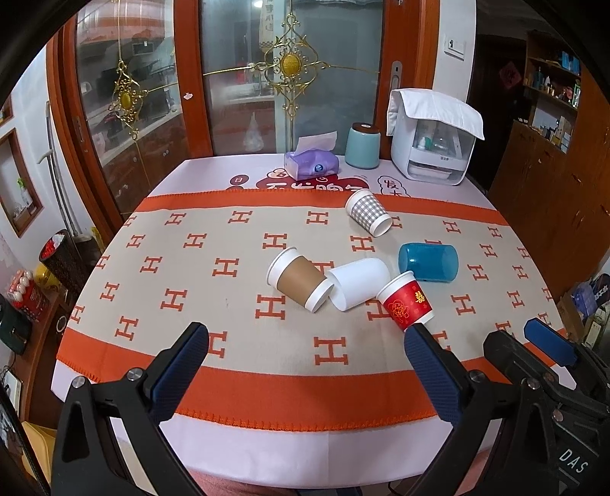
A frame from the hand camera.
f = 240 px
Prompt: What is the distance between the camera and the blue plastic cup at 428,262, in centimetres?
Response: 36.3

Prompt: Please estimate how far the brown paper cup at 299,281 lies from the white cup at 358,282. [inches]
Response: 3.3

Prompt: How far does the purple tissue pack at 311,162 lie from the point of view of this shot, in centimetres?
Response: 60.8

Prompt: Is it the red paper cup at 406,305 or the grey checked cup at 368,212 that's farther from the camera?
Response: grey checked cup

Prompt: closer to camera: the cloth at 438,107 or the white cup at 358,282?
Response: white cup

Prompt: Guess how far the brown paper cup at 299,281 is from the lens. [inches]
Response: 12.7

